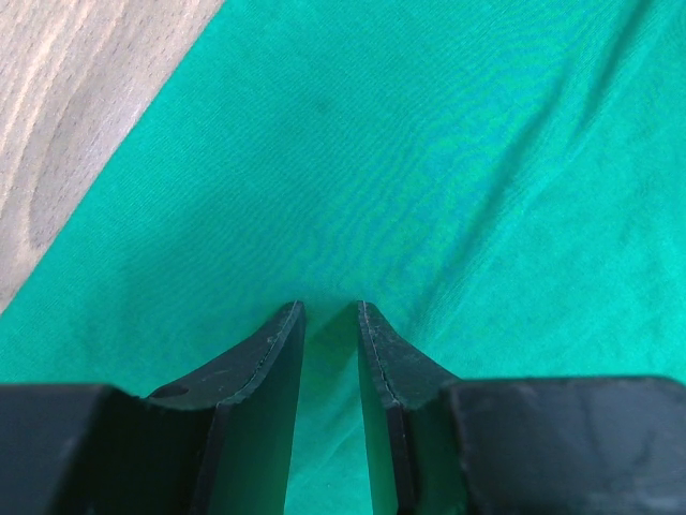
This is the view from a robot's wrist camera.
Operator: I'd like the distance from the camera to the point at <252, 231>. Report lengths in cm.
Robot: around 14.1 cm
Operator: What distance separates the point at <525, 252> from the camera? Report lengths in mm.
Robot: around 159 mm
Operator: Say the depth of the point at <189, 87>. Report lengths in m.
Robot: around 0.127 m
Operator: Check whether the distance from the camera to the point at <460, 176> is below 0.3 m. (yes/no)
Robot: yes
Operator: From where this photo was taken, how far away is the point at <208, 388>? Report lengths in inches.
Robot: around 2.9 in
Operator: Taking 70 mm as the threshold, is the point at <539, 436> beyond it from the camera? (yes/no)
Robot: no
